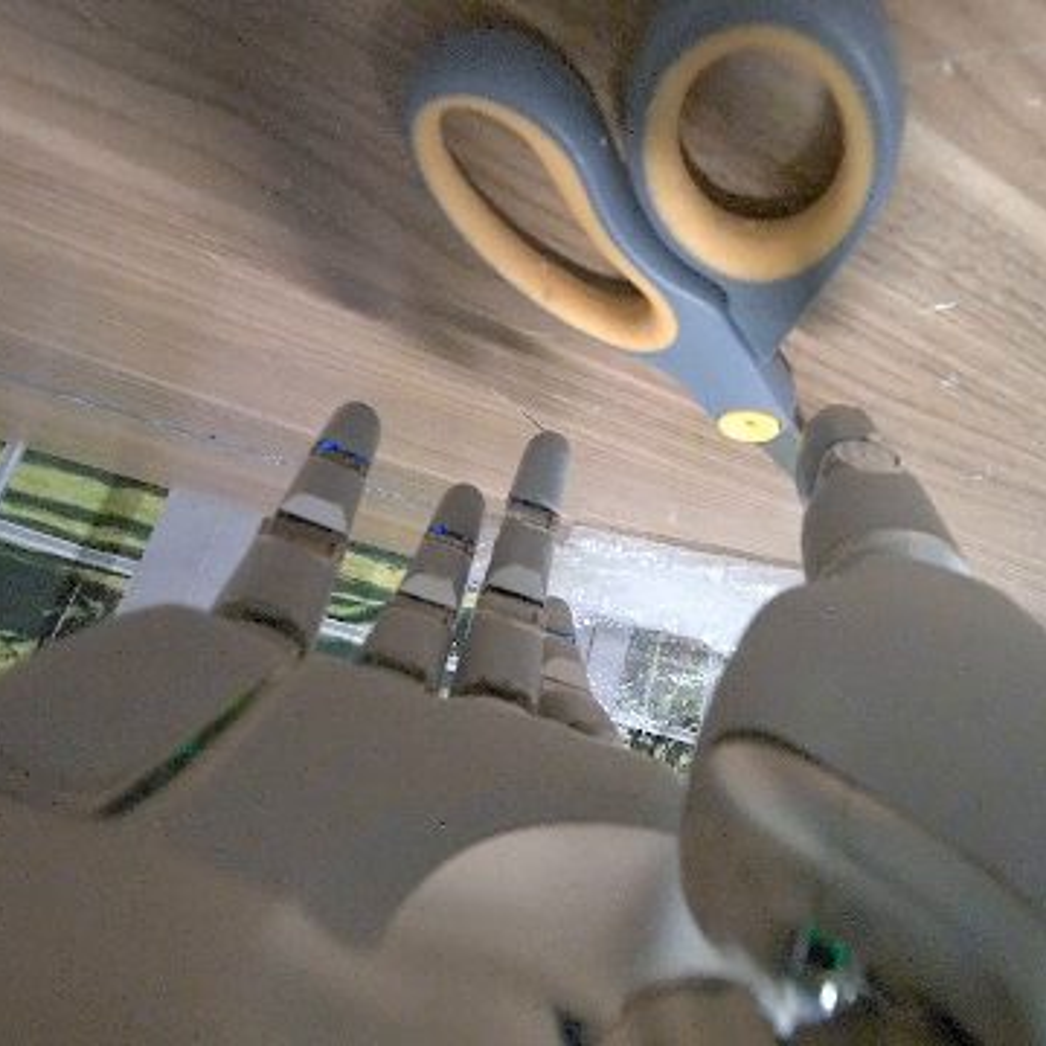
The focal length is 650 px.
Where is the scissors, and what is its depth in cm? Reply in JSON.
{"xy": [724, 271], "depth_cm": 12.2}
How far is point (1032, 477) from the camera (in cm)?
20.3
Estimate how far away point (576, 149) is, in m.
0.104
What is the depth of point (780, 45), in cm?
8.5
